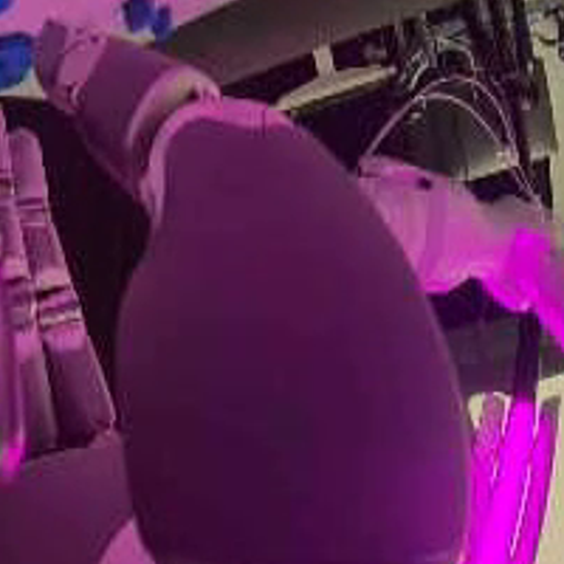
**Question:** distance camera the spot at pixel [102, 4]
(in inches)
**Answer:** Around 8.2 inches.

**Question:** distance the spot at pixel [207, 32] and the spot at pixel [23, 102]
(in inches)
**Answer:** They're about 8.4 inches apart.

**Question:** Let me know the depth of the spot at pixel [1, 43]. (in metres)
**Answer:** The depth is 0.182 metres.

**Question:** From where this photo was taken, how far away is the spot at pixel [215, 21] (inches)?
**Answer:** Estimated at 13.9 inches.

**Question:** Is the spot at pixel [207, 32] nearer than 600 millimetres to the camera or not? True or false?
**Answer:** True.

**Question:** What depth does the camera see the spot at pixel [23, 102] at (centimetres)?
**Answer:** Looks like 30.7 centimetres.

